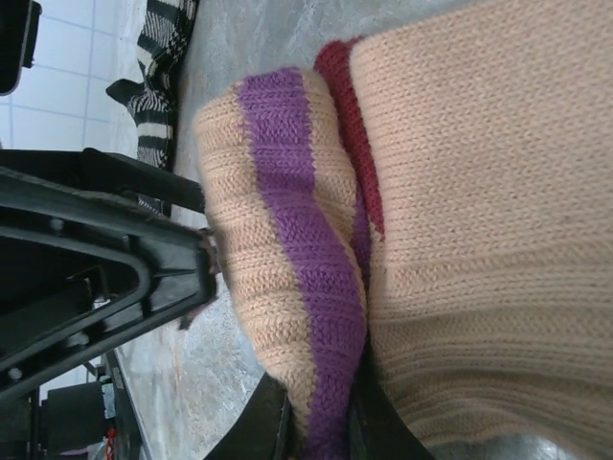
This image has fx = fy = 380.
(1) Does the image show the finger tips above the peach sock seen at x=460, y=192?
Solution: no
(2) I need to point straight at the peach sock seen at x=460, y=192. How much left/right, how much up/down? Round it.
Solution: right by 3 cm, up by 5 cm
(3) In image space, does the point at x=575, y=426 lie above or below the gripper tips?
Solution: below
